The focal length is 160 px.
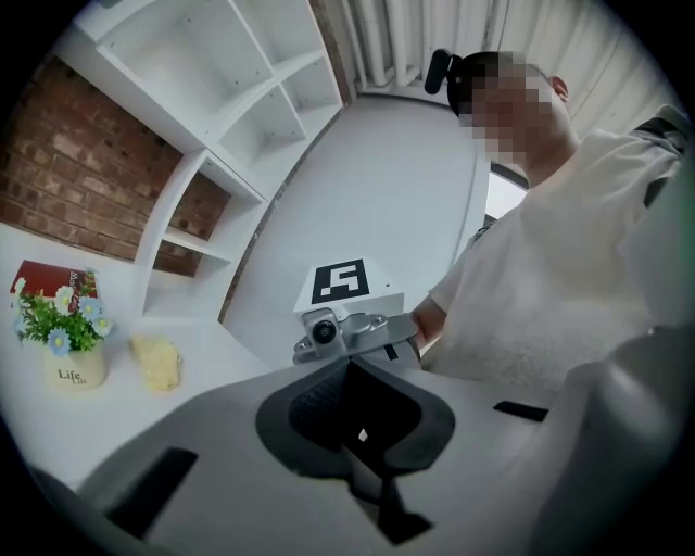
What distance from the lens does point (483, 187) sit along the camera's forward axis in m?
0.708

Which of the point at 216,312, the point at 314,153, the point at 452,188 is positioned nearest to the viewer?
the point at 216,312

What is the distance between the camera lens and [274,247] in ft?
2.922

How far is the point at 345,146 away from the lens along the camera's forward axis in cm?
93.4

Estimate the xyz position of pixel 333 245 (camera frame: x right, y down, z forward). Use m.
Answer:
(-0.071, -0.155, 0.819)

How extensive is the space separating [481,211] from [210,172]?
1.208 metres

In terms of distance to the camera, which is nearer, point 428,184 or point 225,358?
point 225,358

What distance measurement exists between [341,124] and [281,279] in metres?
1.253

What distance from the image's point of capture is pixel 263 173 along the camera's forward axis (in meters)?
0.583

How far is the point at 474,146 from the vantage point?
0.760 meters

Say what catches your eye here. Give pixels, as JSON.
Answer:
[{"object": "pot", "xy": [77, 365]}, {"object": "cloth", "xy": [158, 365]}]

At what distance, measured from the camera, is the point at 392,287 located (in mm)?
128

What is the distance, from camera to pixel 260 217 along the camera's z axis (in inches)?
22.17

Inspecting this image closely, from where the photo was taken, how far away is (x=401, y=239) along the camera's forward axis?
761 millimetres

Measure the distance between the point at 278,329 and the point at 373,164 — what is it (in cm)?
108.2

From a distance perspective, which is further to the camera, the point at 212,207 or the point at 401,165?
the point at 401,165

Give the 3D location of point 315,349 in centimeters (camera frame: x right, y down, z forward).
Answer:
(-2.4, 5.3, 11.2)

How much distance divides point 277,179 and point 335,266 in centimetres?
60.4
